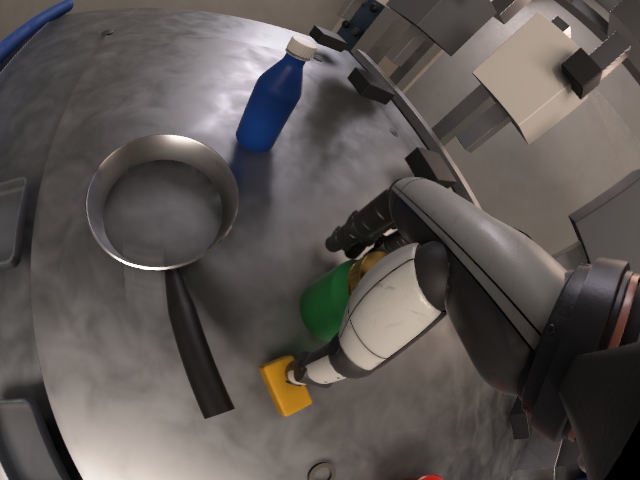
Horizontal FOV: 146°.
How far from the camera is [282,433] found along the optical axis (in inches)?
6.89

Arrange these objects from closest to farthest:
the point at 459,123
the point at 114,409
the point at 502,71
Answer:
1. the point at 114,409
2. the point at 502,71
3. the point at 459,123

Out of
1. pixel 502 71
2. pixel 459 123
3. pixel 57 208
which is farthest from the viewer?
pixel 459 123

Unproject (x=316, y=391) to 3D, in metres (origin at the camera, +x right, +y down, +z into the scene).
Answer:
(-0.003, 0.145, 0.210)

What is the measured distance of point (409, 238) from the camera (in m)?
0.128

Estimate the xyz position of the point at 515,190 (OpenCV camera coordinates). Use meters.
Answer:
(1.826, -0.462, 1.811)

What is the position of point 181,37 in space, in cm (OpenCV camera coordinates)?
(-29.3, -42.9, 34.9)

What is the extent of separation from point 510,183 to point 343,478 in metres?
2.551

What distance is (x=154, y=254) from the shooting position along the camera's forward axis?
191 millimetres

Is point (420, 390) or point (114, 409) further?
point (420, 390)

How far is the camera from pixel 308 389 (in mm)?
207

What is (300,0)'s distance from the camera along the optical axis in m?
1.913

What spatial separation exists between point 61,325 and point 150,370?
0.090m

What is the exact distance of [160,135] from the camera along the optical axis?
21.0 centimetres

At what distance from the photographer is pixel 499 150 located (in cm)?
186.1

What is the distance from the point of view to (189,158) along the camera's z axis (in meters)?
0.243

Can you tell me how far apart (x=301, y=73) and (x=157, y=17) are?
0.575 m

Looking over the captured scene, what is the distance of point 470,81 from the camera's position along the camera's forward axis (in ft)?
6.212

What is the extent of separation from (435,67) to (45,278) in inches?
127.16

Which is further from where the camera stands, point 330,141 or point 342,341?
point 330,141

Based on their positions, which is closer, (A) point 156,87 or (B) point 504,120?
(A) point 156,87

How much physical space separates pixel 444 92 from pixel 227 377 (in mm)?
2994

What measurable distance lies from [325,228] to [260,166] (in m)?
0.113
